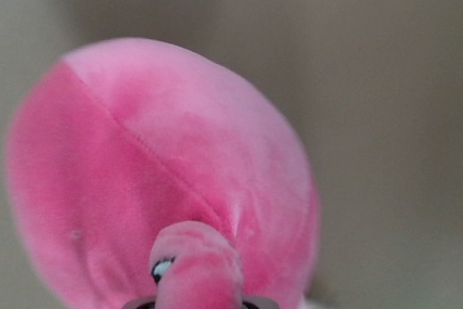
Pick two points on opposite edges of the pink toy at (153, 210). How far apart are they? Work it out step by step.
Real size ≈ 13.3 cm
Edge pixels: (64, 300), (265, 99)
Apparent size = √((265 − 64)² + (300 − 99)²) = 284 px
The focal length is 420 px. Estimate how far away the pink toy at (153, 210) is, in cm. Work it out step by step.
Depth = focal length × real size / apparent size = 420 × 13.3 / 284 = 19.7 cm
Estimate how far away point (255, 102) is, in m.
0.21
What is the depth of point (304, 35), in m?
0.43
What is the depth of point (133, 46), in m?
0.20
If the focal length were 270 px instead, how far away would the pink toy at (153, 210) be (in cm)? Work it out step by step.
Depth = focal length × real size / apparent size = 270 × 13.3 / 284 = 12.6 cm
